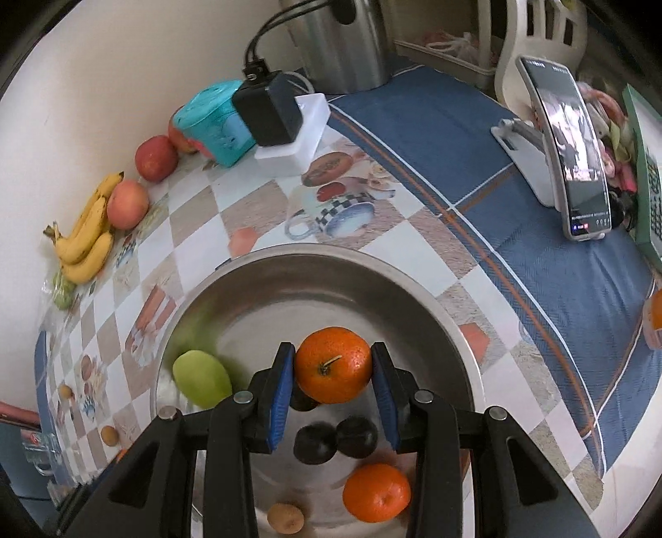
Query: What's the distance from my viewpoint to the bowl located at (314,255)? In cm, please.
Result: 15.5 centimeters
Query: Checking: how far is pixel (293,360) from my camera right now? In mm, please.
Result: 112 millimeters
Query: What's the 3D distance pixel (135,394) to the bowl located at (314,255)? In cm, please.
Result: 24.3 centimeters
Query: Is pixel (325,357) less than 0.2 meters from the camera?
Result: Yes
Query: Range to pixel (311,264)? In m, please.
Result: 0.160 meters
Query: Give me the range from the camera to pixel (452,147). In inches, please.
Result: 7.7 inches
